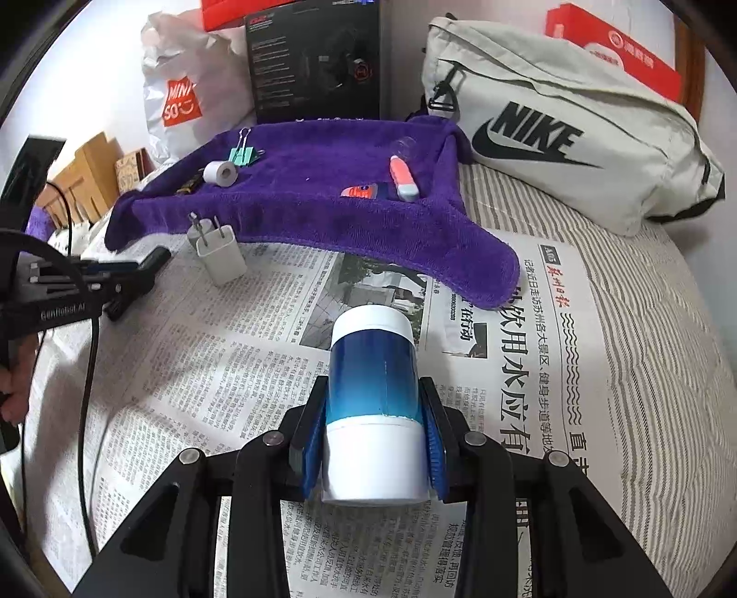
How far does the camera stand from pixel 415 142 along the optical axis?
265mm

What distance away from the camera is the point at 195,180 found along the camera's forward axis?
0.262 meters

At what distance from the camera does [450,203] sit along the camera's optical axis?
0.502 feet

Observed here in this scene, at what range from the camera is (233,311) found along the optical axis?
0.157 metres

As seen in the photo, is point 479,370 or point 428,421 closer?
point 428,421

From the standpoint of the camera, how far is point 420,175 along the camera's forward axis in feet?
0.811

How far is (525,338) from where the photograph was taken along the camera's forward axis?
0.138 meters

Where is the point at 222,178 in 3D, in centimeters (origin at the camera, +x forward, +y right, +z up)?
(24.6, -16.3, 14.3)

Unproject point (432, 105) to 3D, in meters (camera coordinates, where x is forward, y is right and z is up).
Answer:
(0.247, 0.064, 0.229)

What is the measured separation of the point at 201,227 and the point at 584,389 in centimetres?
27.1

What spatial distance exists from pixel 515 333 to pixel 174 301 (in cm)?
21.9

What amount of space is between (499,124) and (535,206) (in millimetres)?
95

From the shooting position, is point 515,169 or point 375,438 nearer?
point 375,438

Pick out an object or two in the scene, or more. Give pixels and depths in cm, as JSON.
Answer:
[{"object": "round bottle", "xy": [374, 405], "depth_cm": 8.8}, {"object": "purple towel", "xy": [322, 215], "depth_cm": 16.9}, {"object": "gray cloth bag", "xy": [566, 129], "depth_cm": 18.0}]

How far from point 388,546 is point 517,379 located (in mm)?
96

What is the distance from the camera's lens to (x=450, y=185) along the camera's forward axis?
17.7 cm

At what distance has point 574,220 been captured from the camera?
0.225m
